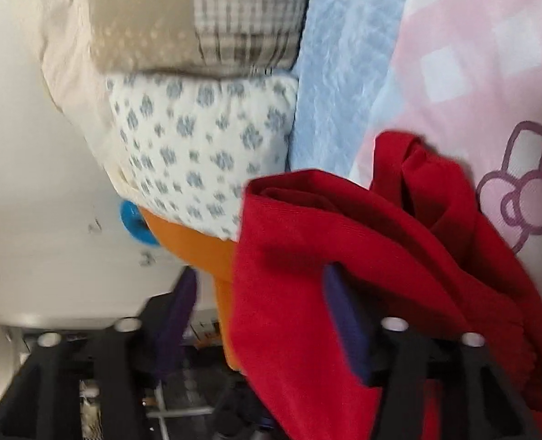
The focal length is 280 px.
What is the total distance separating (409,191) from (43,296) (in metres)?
1.857

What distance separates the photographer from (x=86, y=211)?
126.7cm

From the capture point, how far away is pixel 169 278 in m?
1.510

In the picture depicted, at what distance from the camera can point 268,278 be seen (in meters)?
0.129

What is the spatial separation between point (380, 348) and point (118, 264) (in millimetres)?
1714

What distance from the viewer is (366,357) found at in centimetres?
6.9

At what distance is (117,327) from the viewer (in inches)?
2.87

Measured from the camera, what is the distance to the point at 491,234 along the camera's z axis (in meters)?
0.118

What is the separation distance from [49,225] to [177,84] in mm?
1475

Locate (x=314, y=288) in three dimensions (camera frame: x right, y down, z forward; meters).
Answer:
(0.020, 0.031, 0.124)

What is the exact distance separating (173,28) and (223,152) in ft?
0.712

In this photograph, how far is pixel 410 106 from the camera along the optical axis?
0.185 metres

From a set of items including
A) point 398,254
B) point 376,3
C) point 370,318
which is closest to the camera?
point 370,318

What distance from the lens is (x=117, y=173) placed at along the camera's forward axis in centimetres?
84.8

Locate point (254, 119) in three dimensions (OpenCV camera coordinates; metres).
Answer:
(-0.025, -0.156, 0.418)

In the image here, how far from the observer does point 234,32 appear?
311 mm

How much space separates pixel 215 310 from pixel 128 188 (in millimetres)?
925

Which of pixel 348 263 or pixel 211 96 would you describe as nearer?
pixel 348 263

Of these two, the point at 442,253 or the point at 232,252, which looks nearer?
the point at 442,253

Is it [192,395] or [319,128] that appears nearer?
[319,128]

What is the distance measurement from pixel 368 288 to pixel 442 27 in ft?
0.572

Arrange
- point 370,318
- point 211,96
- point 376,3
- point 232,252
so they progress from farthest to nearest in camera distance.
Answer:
point 232,252 → point 211,96 → point 376,3 → point 370,318

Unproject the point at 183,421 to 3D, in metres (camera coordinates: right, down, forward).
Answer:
(-0.867, 2.085, 2.224)
